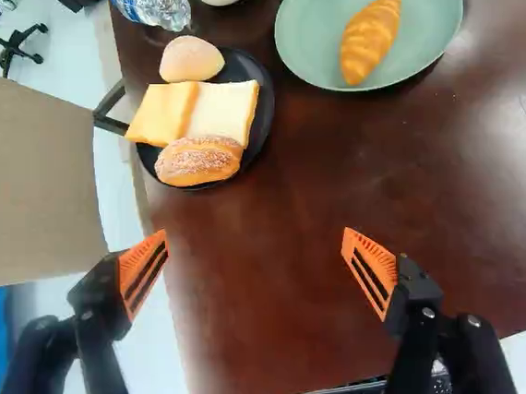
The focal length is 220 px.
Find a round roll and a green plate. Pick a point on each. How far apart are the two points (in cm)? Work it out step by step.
Round roll: pixel (192, 161), depth ≈ 28.5 cm
Green plate: pixel (318, 5), depth ≈ 35.2 cm
Offset in the image plane ≈ 31.7 cm
Depth offset = 35.2 − 28.5 = 6.7 cm
Distance = √(offset in the image plane² + depth offset²) = √(31.7² + 6.7²) = 32.4 cm
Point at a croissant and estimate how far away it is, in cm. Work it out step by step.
Pixel: (370, 33)
Opposite edges: (349, 23), (389, 47)
Span in the image = √((389 − 349)² + (47 − 23)²) = 47 px
Actual span ≈ 6.2 cm
Distance from the camera = focal length × actual span / span in the image = 220 × 6.2 / 47 = 29.0 cm
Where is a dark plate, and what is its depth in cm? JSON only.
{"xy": [241, 68], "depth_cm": 36.8}
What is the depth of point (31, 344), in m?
0.090
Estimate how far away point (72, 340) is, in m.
0.102
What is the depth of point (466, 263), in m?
0.240
